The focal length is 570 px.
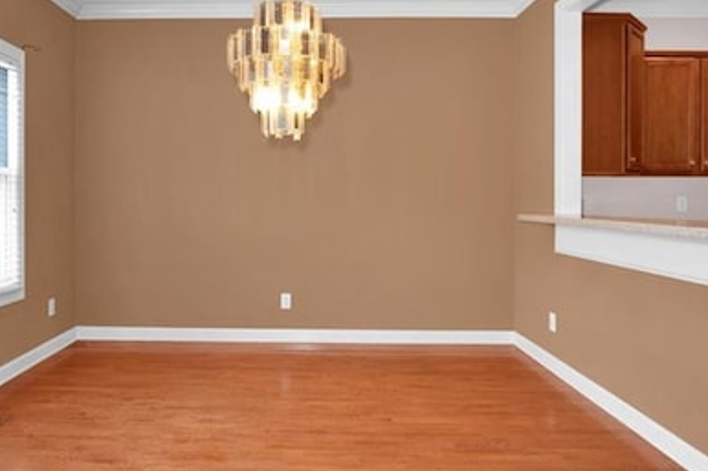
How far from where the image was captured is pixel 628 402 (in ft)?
11.1

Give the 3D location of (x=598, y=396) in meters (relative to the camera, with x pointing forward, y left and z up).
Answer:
(3.67, -1.44, -0.95)

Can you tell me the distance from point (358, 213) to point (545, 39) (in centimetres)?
193

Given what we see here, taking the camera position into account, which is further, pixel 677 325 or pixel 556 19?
pixel 556 19

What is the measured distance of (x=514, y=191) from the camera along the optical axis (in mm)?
4911

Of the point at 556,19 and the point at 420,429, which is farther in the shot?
the point at 556,19

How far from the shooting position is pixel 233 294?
15.7ft

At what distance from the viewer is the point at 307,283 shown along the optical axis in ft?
15.8

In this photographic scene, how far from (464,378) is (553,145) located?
174 cm

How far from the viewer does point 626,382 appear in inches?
134

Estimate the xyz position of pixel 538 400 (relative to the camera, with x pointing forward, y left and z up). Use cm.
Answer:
(372, -111, -100)

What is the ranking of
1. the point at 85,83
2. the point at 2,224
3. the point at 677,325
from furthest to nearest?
the point at 85,83, the point at 2,224, the point at 677,325

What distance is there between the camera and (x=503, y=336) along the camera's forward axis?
4990 mm

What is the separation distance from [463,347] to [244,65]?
3.14 m

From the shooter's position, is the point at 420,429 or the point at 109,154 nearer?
the point at 420,429

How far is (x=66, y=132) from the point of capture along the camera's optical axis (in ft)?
14.5

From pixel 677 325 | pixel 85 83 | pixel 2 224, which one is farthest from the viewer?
pixel 85 83

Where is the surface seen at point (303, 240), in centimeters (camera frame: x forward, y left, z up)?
(480, 44, -4)

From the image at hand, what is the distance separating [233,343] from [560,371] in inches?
97.8

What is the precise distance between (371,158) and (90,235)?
2.49m

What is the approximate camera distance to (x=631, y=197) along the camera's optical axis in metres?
5.10

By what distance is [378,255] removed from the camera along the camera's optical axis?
4.86m

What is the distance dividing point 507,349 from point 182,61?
361 cm
